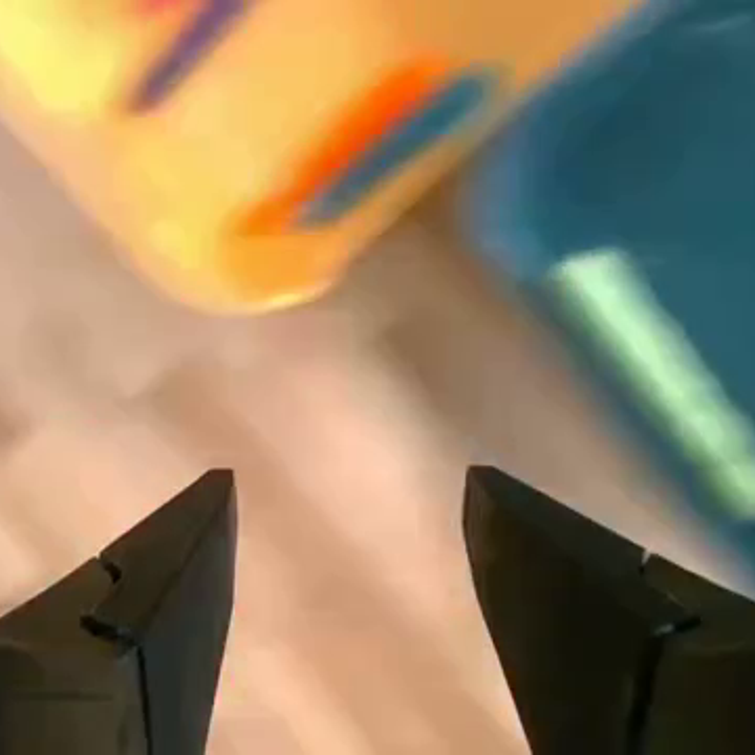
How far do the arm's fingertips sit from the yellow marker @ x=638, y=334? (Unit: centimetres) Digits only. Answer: 18.4
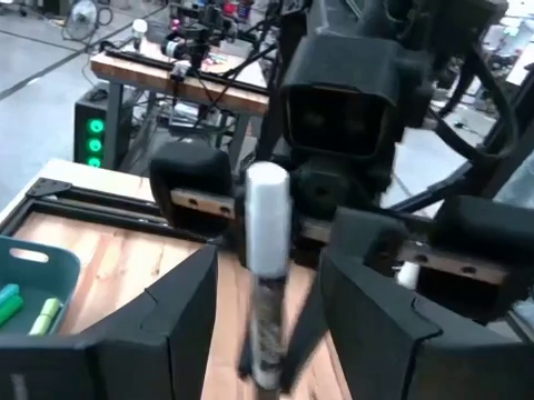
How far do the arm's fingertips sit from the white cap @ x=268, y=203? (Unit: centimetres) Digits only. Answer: 2.1
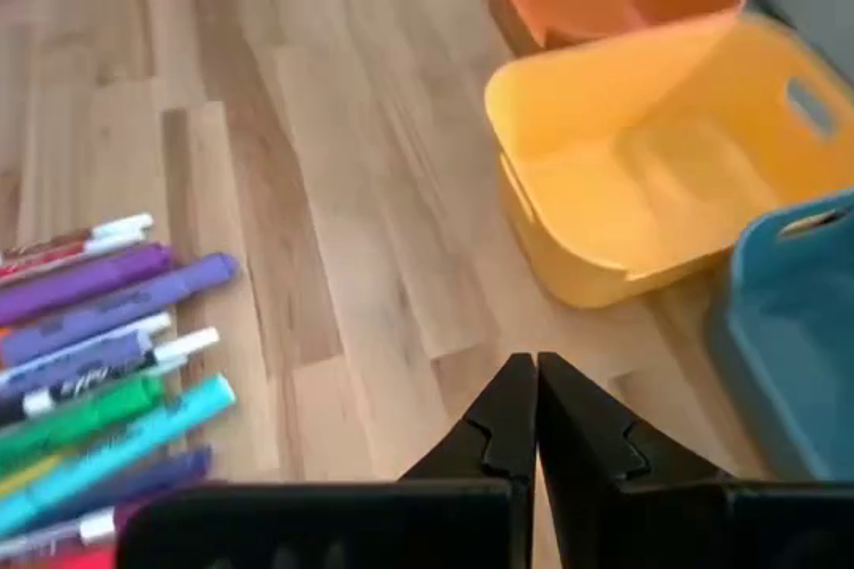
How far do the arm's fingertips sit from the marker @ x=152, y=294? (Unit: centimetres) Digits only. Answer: 27.1
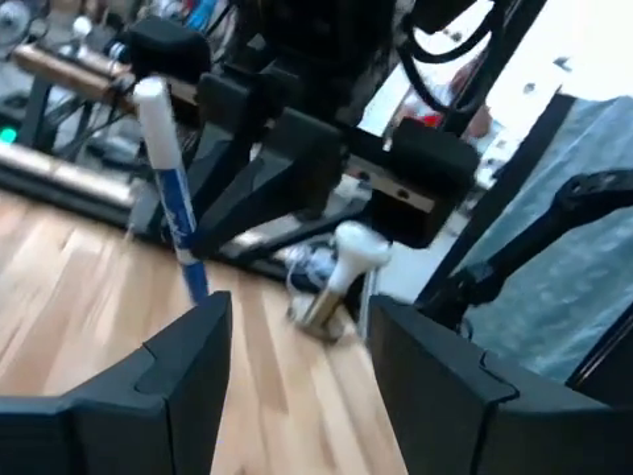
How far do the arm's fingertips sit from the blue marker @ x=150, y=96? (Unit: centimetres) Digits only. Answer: 8.2
